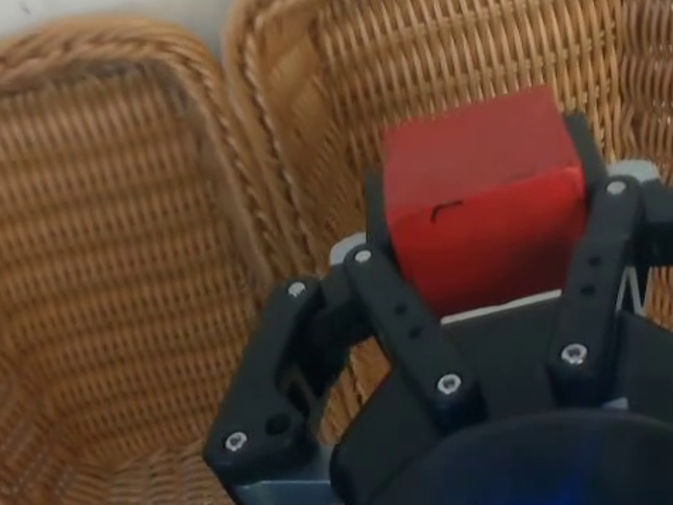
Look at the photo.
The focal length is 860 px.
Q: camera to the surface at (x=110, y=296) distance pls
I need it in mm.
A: 447 mm
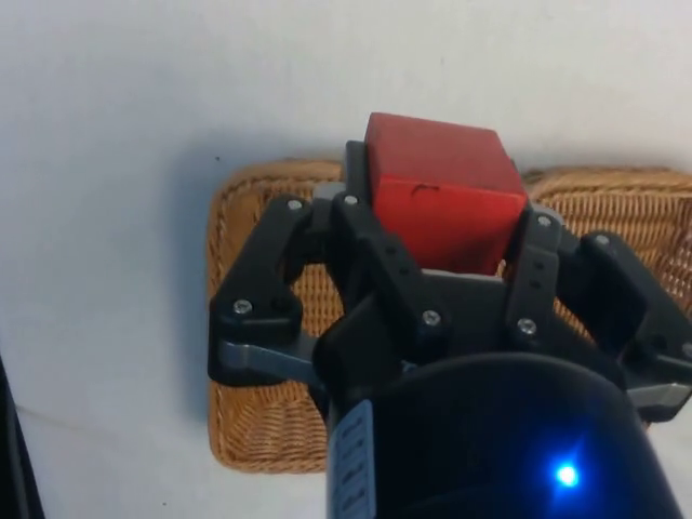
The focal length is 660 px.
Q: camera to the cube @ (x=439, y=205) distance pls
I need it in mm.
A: 184 mm
